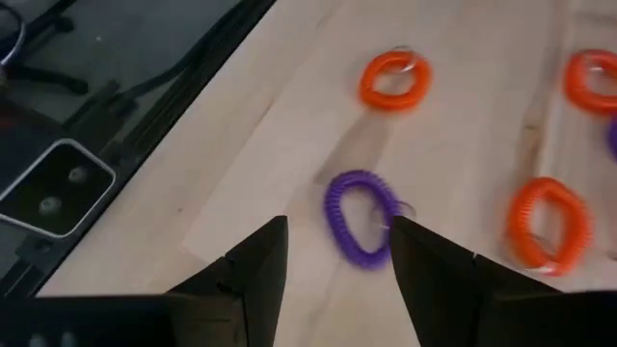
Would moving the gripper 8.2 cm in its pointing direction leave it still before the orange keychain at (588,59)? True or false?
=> true
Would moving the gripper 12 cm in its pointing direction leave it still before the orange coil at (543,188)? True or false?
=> false
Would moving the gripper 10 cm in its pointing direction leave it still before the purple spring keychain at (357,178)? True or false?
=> false
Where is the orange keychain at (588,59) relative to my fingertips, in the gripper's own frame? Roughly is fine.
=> 20 cm right, 6 cm up and 16 cm forward
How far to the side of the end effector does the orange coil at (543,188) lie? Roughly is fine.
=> 13 cm right
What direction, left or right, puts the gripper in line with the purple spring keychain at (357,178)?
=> right
